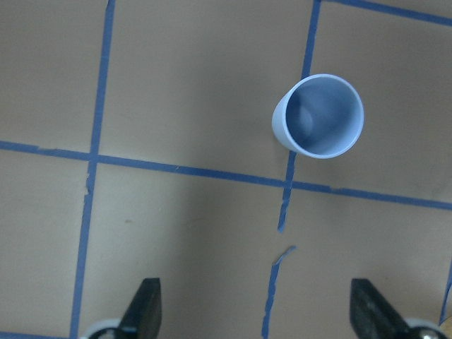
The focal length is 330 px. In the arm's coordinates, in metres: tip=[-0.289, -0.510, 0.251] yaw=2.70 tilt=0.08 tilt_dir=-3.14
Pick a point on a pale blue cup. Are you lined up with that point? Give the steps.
Pale blue cup: at (318, 121)
Spot straight below the gripper: (223, 201)
Offset right in the picture ≈ 0.122 m
Offset up in the picture ≈ 0.101 m
Picture right, in the arm's axes = (cos(yaw), sin(yaw)) = (cos(2.70), sin(2.70)) = (-0.904, 0.427)
Picture up, in the arm's axes = (-sin(yaw), cos(yaw)) = (-0.427, -0.904)
Move = offset right · picture right + offset up · picture up = 0.122 · (-0.904, 0.427) + 0.101 · (-0.427, -0.904) = (-0.153, -0.039) m
Goal = tip + move = (-0.289, -0.510) + (-0.153, -0.039) = (-0.442, -0.549) m
Length of the move = √((-0.153)² + (-0.039)²) = 0.158 m
Lined up (within 0.02 m)? 0.158 ≥ 0.02, so no
